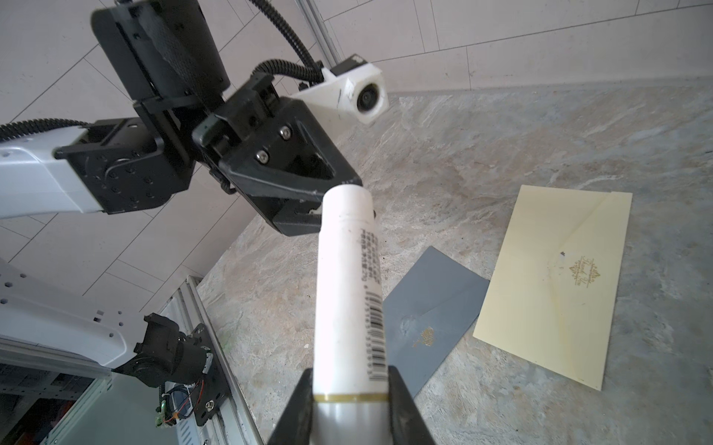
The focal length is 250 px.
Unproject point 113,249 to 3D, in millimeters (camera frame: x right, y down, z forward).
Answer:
(-557, 18, 604)

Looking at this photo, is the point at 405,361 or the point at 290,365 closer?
the point at 405,361

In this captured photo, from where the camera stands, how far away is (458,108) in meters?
0.525

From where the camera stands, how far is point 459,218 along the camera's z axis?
39.3 centimetres

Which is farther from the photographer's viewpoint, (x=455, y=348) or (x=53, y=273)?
(x=53, y=273)

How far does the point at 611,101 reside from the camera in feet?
1.213

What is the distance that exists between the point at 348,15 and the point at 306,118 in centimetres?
65.2

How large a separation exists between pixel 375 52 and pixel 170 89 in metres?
0.639

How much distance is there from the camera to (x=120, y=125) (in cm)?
21.3

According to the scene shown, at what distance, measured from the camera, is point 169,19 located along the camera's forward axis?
152 mm

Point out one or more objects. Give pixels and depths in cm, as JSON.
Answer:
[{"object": "cream envelope", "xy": [552, 288], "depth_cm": 28.5}, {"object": "white glue stick", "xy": [347, 288], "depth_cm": 8.4}, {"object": "grey envelope", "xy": [428, 308], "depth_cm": 34.4}]

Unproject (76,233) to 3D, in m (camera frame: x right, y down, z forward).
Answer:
(-0.595, -0.017, 0.556)

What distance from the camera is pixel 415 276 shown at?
0.378 meters

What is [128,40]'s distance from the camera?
0.527ft

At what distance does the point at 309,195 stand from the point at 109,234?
2.281ft

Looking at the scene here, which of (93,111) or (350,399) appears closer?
(350,399)

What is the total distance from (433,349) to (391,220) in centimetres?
22.0

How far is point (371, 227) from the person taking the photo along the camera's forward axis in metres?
0.099
